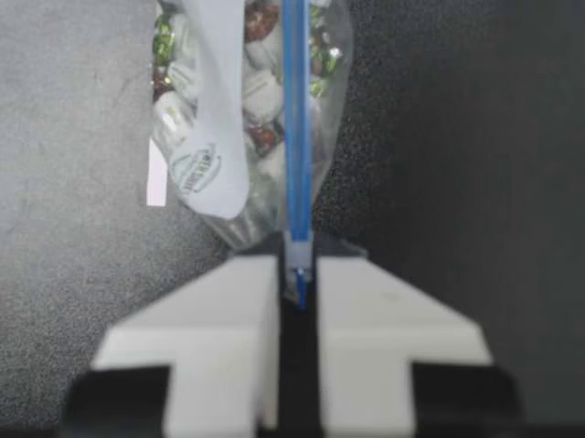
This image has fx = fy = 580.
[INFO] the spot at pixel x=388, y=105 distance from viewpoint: 9.9 inches
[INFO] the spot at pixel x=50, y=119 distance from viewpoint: 8.9 inches
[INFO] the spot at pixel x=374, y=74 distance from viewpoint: 9.8 inches
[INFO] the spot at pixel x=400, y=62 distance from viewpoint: 9.9 inches
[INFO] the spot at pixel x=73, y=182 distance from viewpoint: 9.0 inches
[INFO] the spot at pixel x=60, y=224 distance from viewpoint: 9.0 inches
